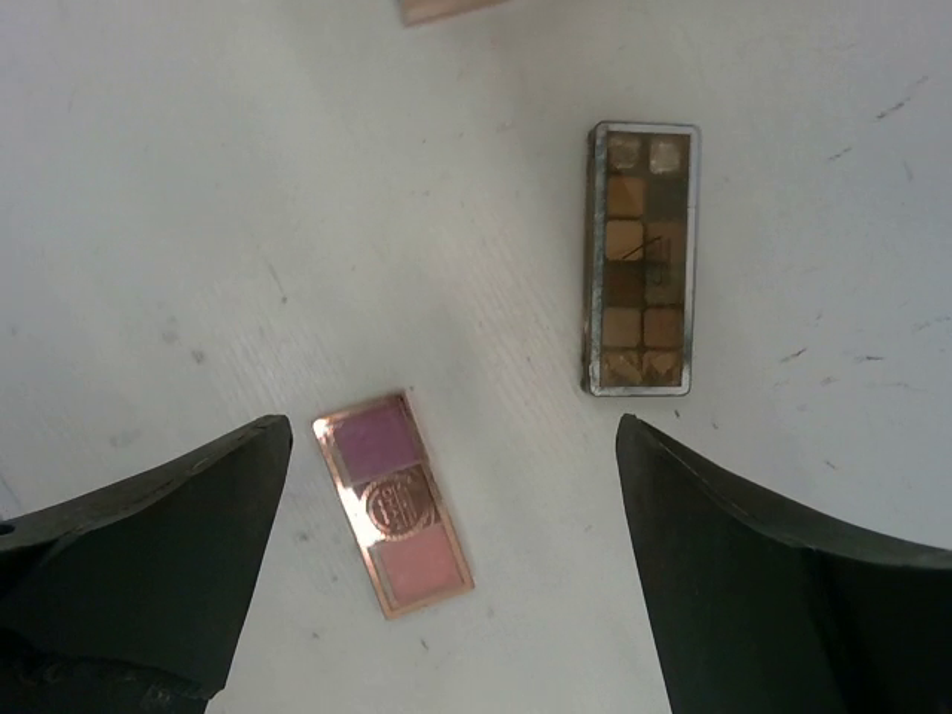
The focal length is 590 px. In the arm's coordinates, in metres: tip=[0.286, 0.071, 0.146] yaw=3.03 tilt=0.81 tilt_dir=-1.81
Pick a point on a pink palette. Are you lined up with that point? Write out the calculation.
Pink palette: pixel (375, 454)
Going straight down, the gripper lands at: (427, 376)
Gap right in the picture ≈ -0.025 m
Gap up in the picture ≈ -0.037 m
Picture right, in the arm's axes = (cos(yaw), sin(yaw)) = (cos(3.03), sin(3.03)) = (-0.994, 0.111)
Picture up, in the arm's axes = (-sin(yaw), cos(yaw)) = (-0.111, -0.994)
Move = gap right × picture right + gap up × picture up = -0.025 × (-0.994, 0.111) + (-0.037) × (-0.111, -0.994) = (0.029, 0.034) m
Target = tip + move = (0.286, 0.071) + (0.029, 0.034) = (0.315, 0.105) m
Length of the move = √(0.029² + 0.034²) = 0.045 m
Lined up (within 0.02 m)? 0.045 ≥ 0.02, so no
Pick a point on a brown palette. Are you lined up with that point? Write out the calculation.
Brown palette: pixel (643, 164)
Going straight down, the gripper lands at: (427, 376)
Gap right in the picture ≈ 0.102 m
Gap up in the picture ≈ 0.102 m
Picture right, in the arm's axes = (cos(yaw), sin(yaw)) = (cos(3.03), sin(3.03)) = (-0.994, 0.111)
Picture up, in the arm's axes = (-sin(yaw), cos(yaw)) = (-0.111, -0.994)
Move = gap right × picture right + gap up × picture up = 0.102 × (-0.994, 0.111) + 0.102 × (-0.111, -0.994) = (-0.113, -0.090) m
Target = tip + move = (0.286, 0.071) + (-0.113, -0.090) = (0.173, -0.019) m
Length of the move = √((-0.113)² + (-0.090)²) = 0.144 m
Lined up (within 0.02 m)? 0.144 ≥ 0.02, so no
